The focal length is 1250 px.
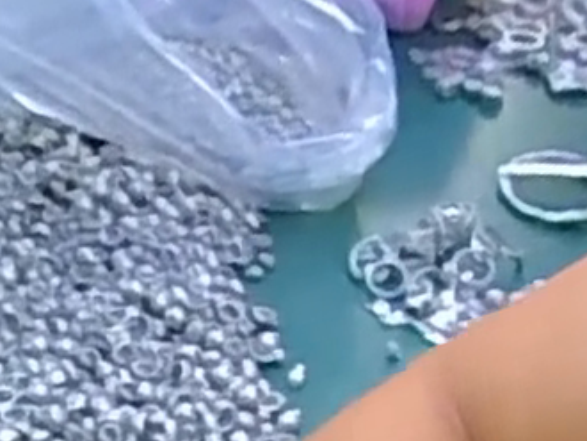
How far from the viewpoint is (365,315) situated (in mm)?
588

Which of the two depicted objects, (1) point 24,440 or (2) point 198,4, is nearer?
(1) point 24,440

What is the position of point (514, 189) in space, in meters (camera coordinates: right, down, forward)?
(0.114, -0.015, 0.676)

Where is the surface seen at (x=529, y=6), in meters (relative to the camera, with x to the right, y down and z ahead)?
(0.148, -0.135, 0.837)

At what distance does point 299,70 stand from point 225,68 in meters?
0.04

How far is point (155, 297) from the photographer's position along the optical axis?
0.56 m

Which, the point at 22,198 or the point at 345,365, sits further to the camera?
the point at 22,198

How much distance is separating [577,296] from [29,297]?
299mm

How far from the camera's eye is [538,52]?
31.37 inches

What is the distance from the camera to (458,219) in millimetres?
642

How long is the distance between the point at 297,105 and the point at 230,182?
8.0 cm

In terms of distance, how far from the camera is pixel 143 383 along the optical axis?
519mm

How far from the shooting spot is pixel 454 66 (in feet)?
2.56

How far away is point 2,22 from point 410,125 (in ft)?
0.77

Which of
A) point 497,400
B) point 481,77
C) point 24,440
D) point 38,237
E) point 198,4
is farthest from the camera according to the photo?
point 481,77

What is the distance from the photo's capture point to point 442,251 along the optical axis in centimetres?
62.3

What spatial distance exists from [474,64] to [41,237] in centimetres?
30.8

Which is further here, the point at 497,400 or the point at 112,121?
the point at 112,121

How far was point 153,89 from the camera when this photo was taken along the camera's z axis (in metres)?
0.65

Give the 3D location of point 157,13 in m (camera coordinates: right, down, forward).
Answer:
(-0.072, -0.109, 0.665)

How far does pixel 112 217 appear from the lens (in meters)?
0.61

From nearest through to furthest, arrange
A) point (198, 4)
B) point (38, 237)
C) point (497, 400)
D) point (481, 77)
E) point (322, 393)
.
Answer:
point (497, 400) → point (322, 393) → point (38, 237) → point (198, 4) → point (481, 77)

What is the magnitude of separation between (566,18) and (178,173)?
320 millimetres
